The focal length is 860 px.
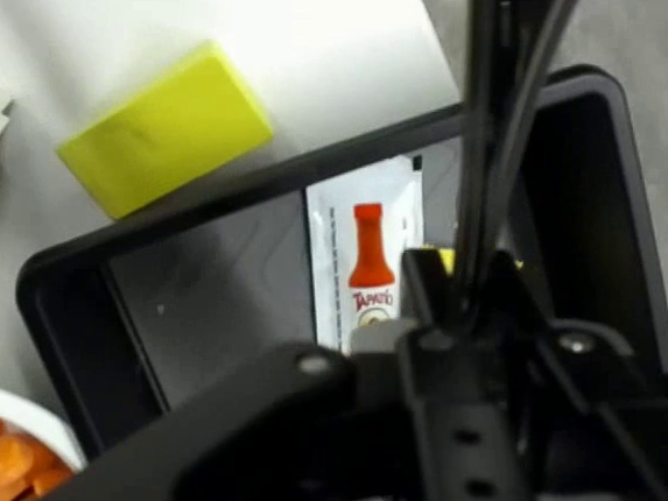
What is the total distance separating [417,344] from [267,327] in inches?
6.33

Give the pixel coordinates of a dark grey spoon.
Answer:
(518, 8)

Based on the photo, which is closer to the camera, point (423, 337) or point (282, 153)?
point (423, 337)

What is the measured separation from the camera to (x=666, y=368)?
26.2 centimetres

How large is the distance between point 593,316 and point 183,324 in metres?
0.14

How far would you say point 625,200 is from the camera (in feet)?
0.80

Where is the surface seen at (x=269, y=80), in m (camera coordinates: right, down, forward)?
(-0.020, -0.053, 0.264)

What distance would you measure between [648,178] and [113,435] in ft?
3.69

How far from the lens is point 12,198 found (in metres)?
0.26

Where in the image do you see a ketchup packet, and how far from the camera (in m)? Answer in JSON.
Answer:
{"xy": [367, 265], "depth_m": 0.273}

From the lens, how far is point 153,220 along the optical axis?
22.8cm

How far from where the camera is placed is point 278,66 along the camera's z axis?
0.26 m

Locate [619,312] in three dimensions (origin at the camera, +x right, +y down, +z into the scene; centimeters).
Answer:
(8.8, 1.9, 27.1)

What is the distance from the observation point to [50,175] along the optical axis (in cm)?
26.3

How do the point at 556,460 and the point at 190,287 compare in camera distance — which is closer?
the point at 556,460

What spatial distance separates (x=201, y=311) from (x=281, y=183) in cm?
6.9

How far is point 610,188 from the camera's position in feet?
0.81

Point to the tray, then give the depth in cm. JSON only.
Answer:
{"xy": [177, 302], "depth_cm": 27.8}

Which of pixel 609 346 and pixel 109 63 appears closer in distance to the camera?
pixel 609 346

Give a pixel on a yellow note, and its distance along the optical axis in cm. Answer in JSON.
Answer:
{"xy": [168, 125], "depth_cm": 25.0}

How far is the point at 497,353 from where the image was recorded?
0.14 m
